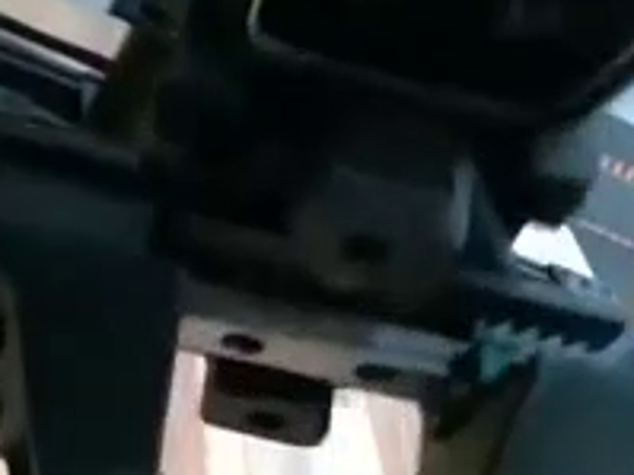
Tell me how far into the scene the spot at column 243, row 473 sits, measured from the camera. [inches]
around 18.0 inches

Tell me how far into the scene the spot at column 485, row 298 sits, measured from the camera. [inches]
around 6.0 inches

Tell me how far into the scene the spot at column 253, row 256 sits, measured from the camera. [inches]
around 5.7 inches

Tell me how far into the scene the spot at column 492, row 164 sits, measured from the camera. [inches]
around 5.9 inches

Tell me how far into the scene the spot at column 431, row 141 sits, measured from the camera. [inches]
around 5.7 inches

